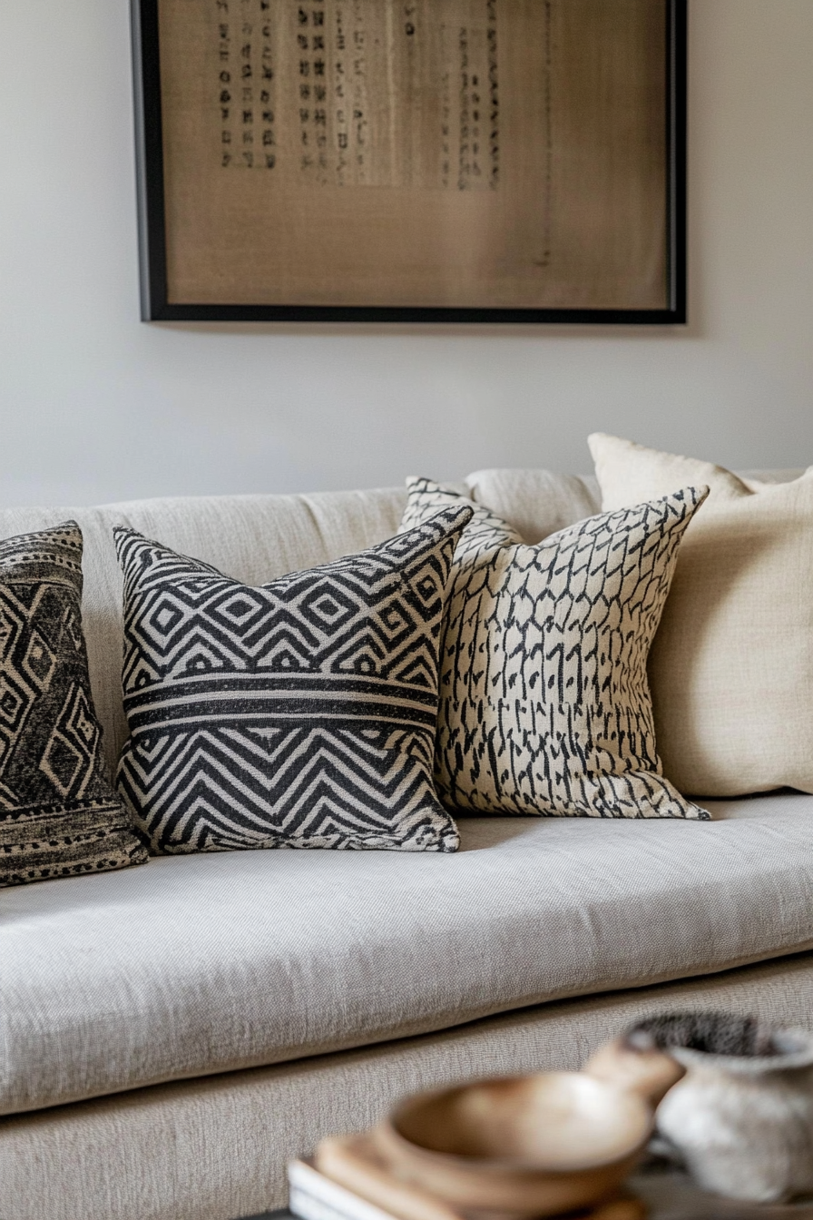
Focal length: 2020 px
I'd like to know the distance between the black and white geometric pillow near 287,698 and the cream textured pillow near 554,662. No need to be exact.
0.4 m
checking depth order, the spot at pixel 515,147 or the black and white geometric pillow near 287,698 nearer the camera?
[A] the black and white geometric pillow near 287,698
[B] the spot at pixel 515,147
A
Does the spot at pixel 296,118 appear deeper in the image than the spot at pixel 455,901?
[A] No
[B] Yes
B
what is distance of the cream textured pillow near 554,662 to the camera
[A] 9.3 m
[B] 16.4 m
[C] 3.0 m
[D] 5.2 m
C
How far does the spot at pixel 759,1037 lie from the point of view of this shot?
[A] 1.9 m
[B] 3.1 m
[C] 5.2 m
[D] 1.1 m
A
